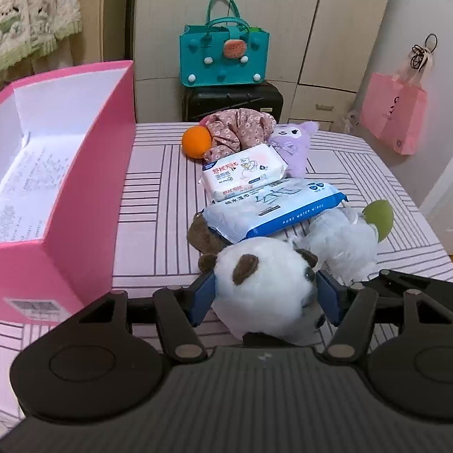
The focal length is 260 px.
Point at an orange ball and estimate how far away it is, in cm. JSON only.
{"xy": [197, 141], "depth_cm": 28.8}
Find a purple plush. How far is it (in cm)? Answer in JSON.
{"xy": [295, 146], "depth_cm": 31.6}
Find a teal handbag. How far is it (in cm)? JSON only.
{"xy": [222, 59], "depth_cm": 73.9}
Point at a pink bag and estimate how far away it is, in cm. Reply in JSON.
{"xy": [393, 112], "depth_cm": 87.0}
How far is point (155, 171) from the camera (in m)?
0.285
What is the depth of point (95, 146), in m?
0.155
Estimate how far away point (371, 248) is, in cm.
20.7
